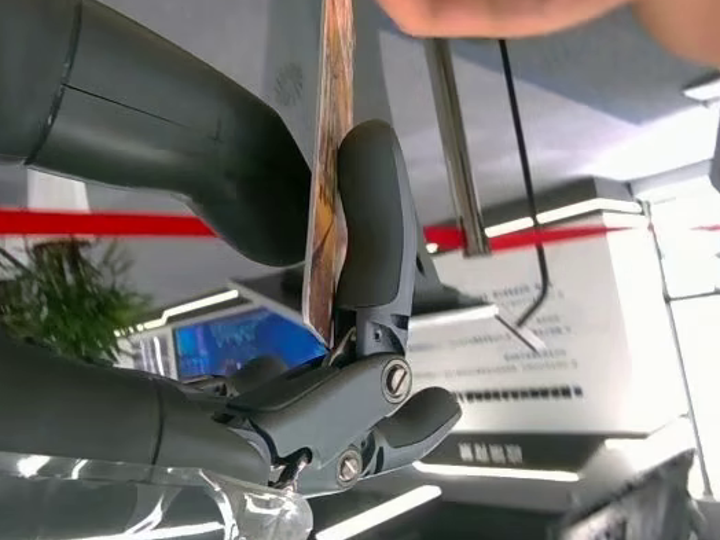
the spot at (x=575, y=531) depth	2.40 metres
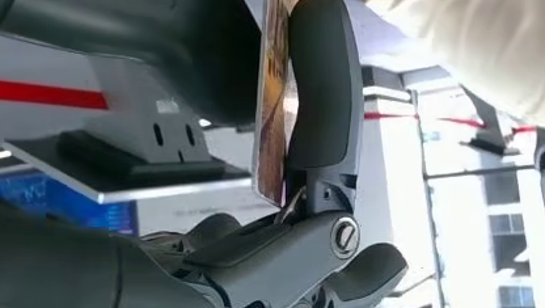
the spot at (x=384, y=215) depth	5.57 metres
